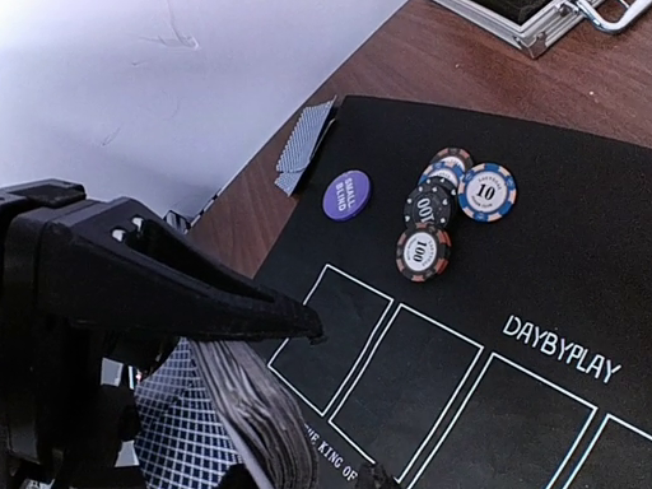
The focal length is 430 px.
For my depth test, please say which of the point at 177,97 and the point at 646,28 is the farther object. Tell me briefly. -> The point at 177,97.
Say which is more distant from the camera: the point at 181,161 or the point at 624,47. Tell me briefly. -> The farther one is the point at 181,161.
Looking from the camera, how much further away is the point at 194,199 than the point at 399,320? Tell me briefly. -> Around 32.6 cm, I think.
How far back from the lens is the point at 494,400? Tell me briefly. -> The depth is 21.7 cm.
